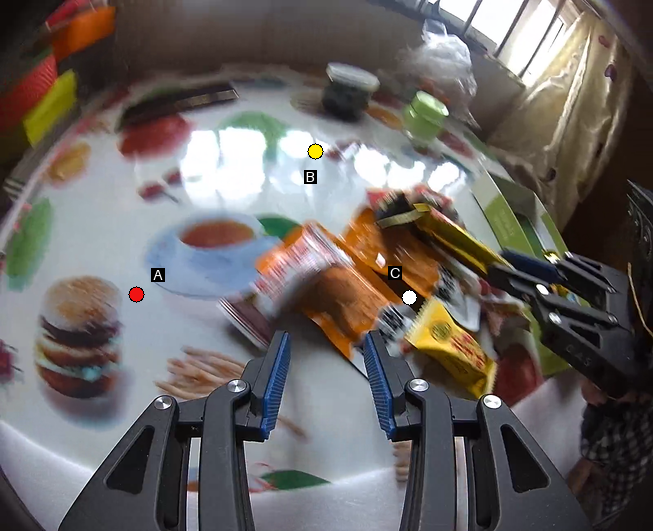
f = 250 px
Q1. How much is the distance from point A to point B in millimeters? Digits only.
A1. 202

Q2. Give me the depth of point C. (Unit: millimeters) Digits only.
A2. 165

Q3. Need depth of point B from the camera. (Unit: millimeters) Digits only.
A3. 228

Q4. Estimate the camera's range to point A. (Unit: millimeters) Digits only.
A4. 124

